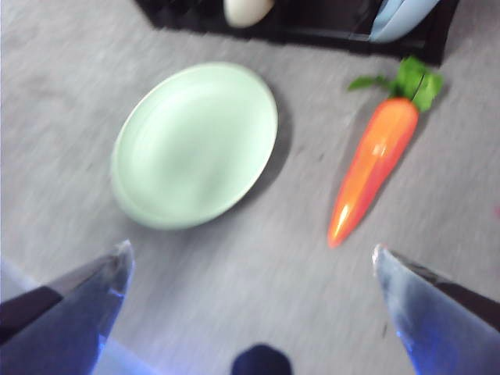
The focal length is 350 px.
The move that takes the tool tip to the carrot, in its own frame, is 120 mm to the right, 9 mm up and 193 mm forward.
To bring the tool in line with the green plate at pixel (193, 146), nudge it left.
